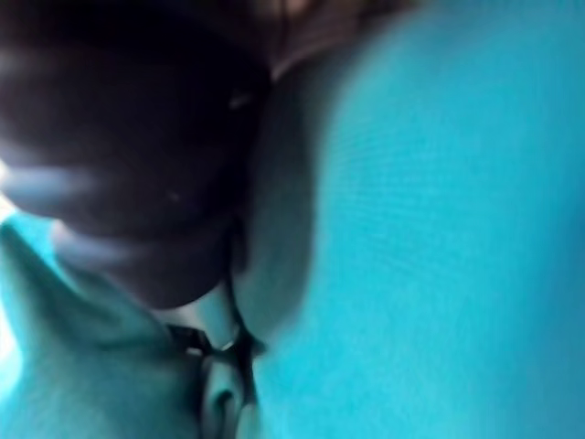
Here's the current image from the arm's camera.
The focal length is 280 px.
how far between the spot at pixel column 113, row 251 and the spot at pixel column 339, row 91
Give it in cm. Leave out the unit. 5.5
how far the spot at pixel column 284, row 159 from the spot at pixel column 348, row 90
Give it in cm. Leave out the unit. 1.9
Work out how far the spot at pixel column 113, row 251 is from the camera's viewpoint. Give it in cm. Leave out the unit. 5.9
Along the viewing direction, how far away is the spot at pixel column 339, row 91 (cm)? Leave out the unit. 4.6
Estimate the true distance between the spot at pixel column 164, row 107 and the spot at pixel column 402, row 101. Give it in cm. Leave out the unit. 3.8
What is the depth value of the spot at pixel column 348, row 90 (cm)? Leave out the unit. 4.5
Is the spot at pixel column 284, row 159 out past 13 centimetres from the camera? No.
Hey, which is nearer the camera, the spot at pixel column 129, row 247 or the spot at pixel column 402, row 101? spot at pixel column 402, row 101
